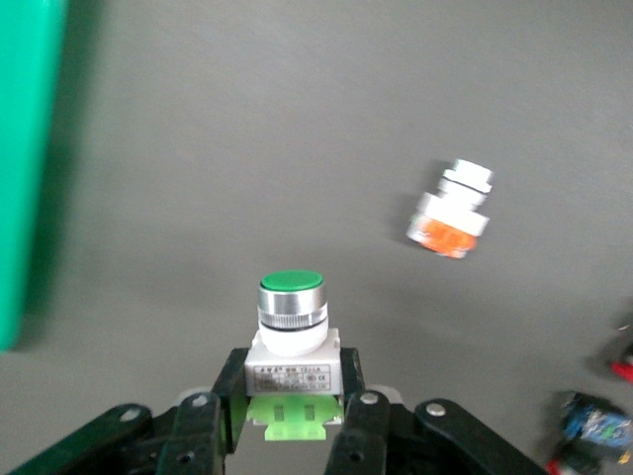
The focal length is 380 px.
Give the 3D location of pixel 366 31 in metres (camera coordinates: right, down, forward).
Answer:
(0.032, -0.142, 0.257)

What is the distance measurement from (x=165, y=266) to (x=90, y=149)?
0.10m

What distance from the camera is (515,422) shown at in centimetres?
32.1

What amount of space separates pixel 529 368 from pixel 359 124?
237 mm

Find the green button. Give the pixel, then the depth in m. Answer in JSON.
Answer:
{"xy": [290, 326], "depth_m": 0.143}

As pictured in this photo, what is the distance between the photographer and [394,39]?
25.7cm

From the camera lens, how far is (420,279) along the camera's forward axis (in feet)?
0.97

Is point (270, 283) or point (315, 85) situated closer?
point (270, 283)

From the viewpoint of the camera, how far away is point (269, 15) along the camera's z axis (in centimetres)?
25.8

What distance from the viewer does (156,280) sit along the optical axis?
1.013 ft

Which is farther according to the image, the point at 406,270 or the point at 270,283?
the point at 406,270

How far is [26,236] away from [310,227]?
208 millimetres

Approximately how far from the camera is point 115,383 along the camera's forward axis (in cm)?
33.5

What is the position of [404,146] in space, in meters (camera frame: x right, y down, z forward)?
(0.060, -0.068, 0.274)

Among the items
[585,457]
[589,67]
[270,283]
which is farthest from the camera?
[585,457]

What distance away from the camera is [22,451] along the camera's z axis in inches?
14.09

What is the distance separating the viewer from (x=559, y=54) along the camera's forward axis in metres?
0.25

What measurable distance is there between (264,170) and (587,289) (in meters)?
0.26
